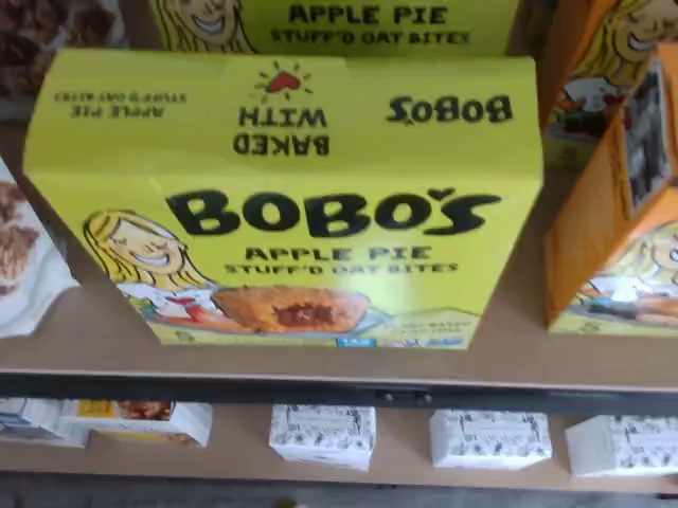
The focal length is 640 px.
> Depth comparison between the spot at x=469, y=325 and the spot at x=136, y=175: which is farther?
The spot at x=469, y=325.
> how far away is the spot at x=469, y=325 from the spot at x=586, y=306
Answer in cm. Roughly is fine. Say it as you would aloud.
Five centimetres.
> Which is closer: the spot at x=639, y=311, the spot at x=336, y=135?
The spot at x=336, y=135.
